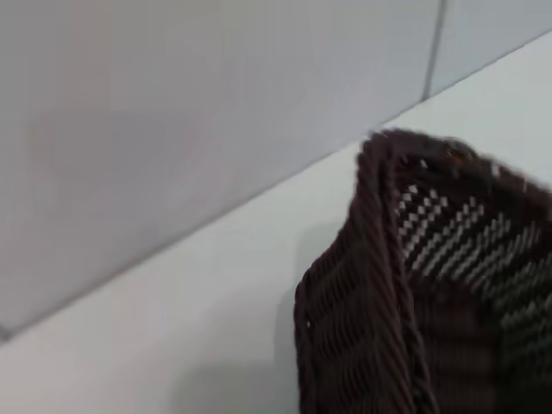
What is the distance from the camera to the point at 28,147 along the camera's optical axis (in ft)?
1.018

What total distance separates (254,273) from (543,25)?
1.307ft

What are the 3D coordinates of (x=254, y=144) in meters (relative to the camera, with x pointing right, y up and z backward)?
(-0.012, 0.052, -0.417)

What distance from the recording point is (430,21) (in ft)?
1.439

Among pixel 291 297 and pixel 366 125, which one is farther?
pixel 366 125

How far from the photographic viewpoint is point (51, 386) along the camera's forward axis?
0.369 m

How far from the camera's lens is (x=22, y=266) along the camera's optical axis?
36.7 cm

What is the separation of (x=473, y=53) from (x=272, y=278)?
295mm

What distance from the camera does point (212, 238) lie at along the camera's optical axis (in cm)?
42.6

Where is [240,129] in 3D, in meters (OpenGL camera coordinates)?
(-0.023, 0.060, -0.397)

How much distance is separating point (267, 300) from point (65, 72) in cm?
20.3

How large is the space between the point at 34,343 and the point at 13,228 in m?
0.100

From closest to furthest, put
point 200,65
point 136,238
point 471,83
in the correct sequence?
point 200,65 → point 136,238 → point 471,83

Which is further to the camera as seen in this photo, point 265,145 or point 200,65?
point 265,145

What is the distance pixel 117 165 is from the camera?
35.5 centimetres

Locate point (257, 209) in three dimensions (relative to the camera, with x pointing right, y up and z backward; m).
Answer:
(-0.011, 0.000, -0.438)

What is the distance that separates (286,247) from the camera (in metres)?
0.413

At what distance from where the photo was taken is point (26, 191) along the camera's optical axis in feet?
1.081

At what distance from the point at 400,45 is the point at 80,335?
1.116 ft

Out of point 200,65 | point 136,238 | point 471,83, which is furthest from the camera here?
point 471,83

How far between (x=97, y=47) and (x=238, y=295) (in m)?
0.196

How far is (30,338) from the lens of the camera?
39.5cm

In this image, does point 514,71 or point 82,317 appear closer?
point 82,317
